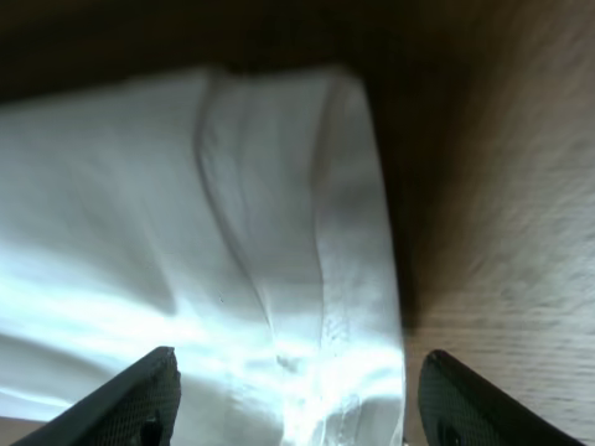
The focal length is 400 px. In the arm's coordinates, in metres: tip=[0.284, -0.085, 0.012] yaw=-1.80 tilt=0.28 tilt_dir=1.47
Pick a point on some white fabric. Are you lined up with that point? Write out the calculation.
White fabric: pixel (144, 214)
Going straight down, the gripper lands at: (315, 325)
Offset right in the image ≈ -0.049 m
Offset up in the image ≈ 0.026 m
Image right, in the arm's axes = (cos(yaw), sin(yaw)) = (cos(-1.80), sin(-1.80)) = (-0.227, -0.974)
Image up, in the arm's axes = (-sin(yaw), cos(yaw)) = (0.974, -0.227)
Move = offset right × image right + offset up × image up = -0.049 × (-0.227, -0.974) + 0.026 × (0.974, -0.227) = (0.036, 0.042) m
Target = tip + move = (0.284, -0.085) + (0.036, 0.042) = (0.320, -0.043) m
Length of the move = √(0.036² + 0.042²) = 0.055 m
Lined up (within 0.02 m)? 0.055 ≥ 0.02, so no
